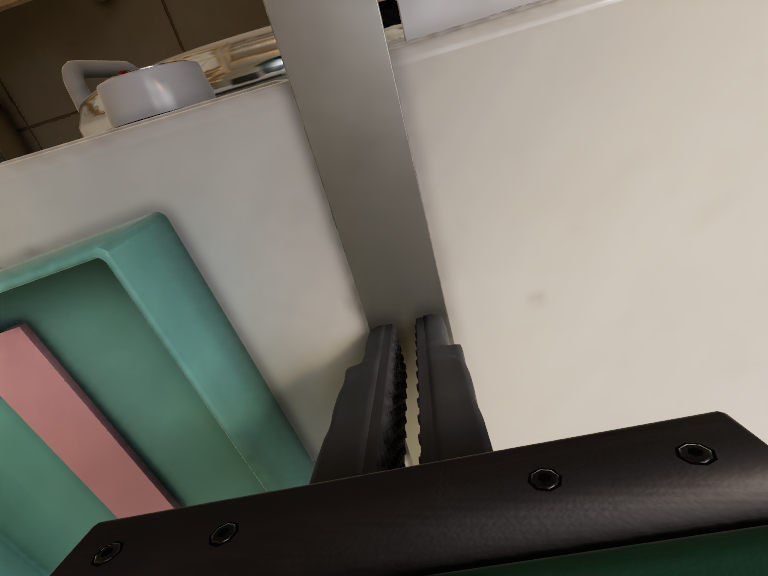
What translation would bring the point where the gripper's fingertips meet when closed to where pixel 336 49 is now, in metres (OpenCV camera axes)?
(-0.027, -0.101, -0.048)

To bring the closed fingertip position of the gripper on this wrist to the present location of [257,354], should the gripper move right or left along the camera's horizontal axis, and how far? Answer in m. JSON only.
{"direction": "left", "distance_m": 0.069}

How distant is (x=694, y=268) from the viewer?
174 millimetres

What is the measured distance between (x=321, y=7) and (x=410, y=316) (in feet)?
0.372

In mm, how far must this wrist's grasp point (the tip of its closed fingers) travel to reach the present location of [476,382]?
41

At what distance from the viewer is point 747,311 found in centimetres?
18.3

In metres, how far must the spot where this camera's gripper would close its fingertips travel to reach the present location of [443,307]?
0.022

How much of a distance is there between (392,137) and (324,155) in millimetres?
25

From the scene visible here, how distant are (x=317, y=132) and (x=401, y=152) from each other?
30 millimetres

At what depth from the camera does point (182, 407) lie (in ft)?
0.672

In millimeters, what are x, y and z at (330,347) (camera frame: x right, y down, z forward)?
(-24, 27, 192)

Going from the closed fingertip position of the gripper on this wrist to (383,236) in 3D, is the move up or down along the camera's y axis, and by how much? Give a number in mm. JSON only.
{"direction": "up", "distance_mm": 45}

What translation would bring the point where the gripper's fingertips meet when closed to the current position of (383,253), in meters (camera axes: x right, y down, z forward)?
(-0.012, -0.038, -0.017)

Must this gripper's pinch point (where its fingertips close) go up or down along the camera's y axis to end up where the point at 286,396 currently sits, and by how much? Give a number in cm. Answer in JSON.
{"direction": "down", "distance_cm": 2.7}

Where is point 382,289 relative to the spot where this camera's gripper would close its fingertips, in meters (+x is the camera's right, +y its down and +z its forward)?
(-0.012, -0.024, -0.010)

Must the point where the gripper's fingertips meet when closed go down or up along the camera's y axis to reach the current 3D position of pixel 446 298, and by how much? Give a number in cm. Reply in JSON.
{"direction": "up", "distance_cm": 2.0}

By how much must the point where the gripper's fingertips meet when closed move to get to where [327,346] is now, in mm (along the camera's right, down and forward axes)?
(-37, 1, 8)

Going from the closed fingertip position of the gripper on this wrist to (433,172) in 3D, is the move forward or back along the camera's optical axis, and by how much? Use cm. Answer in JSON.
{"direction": "back", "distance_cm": 2.7}

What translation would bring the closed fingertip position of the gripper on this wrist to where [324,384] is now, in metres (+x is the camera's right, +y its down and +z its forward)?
(-0.040, 0.021, 0.018)

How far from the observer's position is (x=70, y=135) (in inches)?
37.84
